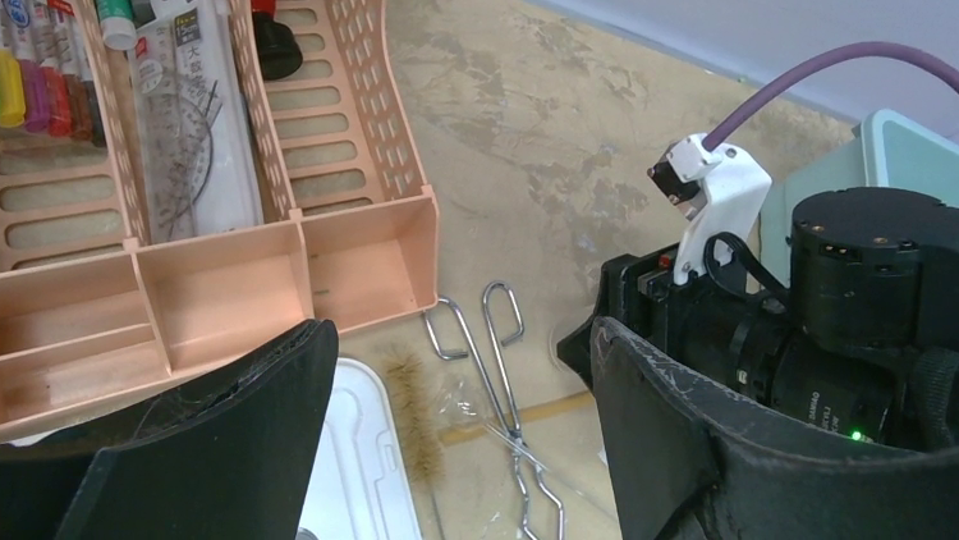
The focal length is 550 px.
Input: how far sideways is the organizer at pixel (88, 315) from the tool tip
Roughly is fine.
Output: left: 23 cm
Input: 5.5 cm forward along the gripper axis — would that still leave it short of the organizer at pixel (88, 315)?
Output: yes
